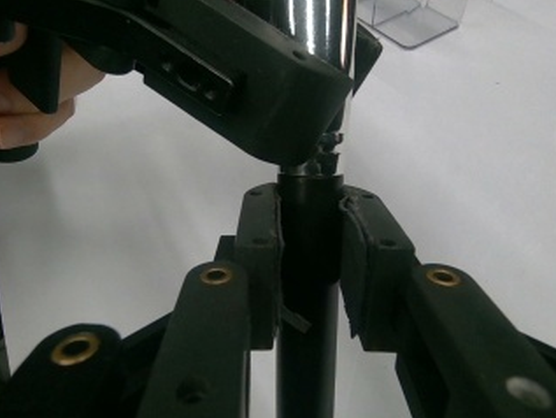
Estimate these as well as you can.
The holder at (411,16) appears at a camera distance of 30.1 cm.
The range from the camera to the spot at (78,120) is 27.2 cm.
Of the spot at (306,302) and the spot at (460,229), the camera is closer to the spot at (306,302).
